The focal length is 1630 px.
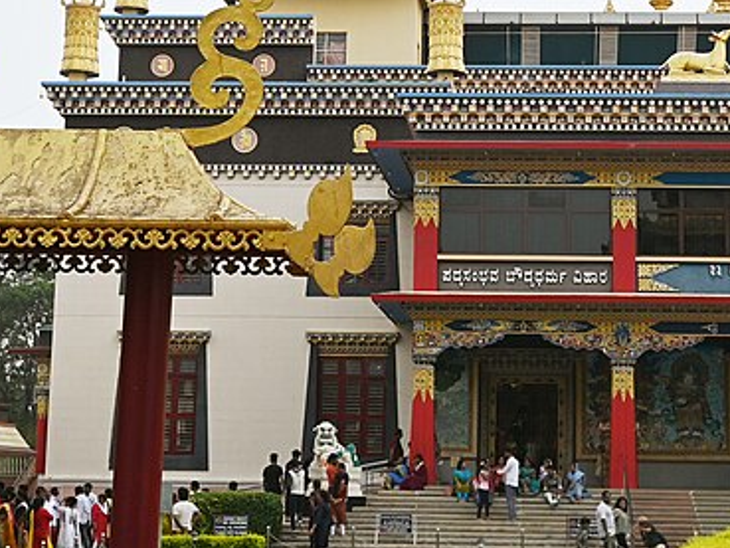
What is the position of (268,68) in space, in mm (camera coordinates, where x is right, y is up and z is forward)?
(-2189, 4702, 37200)

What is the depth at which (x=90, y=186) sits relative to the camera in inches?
262

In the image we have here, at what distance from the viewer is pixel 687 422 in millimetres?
32890

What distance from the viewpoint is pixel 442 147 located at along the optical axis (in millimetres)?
31445

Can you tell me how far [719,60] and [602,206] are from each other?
21.7ft

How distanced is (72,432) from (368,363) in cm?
647

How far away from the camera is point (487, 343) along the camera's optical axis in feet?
103

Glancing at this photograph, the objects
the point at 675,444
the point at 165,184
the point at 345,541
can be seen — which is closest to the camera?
the point at 165,184

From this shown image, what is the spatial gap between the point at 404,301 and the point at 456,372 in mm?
2924

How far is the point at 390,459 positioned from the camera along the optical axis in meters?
33.4

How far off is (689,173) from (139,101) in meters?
12.4

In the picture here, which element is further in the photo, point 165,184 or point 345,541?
point 345,541

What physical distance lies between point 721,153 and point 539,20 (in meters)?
14.4

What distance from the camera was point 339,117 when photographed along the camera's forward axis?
3563 centimetres

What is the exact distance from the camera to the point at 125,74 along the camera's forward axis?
124ft

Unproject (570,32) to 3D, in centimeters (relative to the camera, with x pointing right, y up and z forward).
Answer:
(576, 675, 4507)

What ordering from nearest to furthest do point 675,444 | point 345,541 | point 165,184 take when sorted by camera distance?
point 165,184 < point 345,541 < point 675,444

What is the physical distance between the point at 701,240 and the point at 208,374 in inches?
428

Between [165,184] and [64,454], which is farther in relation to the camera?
[64,454]

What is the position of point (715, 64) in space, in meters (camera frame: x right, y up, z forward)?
(7.92, 4.74, 36.26)

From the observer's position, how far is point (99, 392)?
116ft

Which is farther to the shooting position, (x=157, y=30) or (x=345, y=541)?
(x=157, y=30)

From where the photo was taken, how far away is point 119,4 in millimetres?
38965
